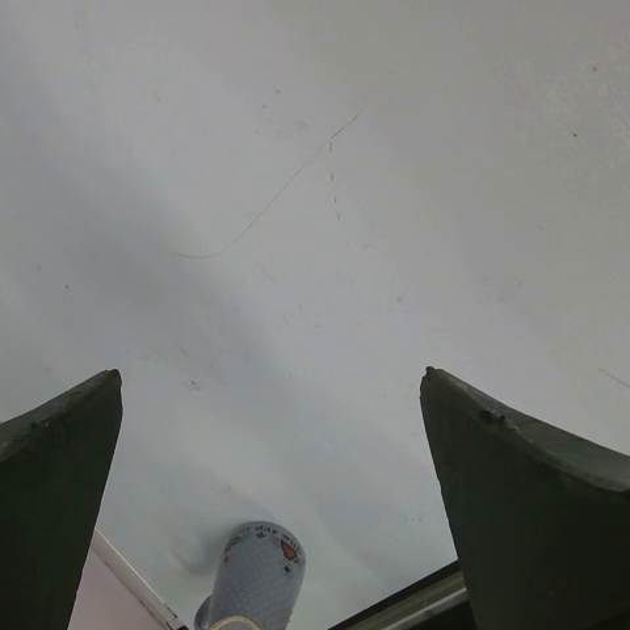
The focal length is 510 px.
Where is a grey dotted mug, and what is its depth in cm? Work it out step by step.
Position in the image: (253, 596)
Endpoints: (218, 570), (296, 598)
Size in pixels = √((296 - 218)² + (598 - 570)²) = 83 px
Actual size ≈ 6.3 cm
Depth = focal length · actual size / size in pixels = 510 · 6.3 / 83 = 38.7 cm
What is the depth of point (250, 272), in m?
0.374
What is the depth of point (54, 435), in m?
0.104
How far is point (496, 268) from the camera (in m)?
0.342
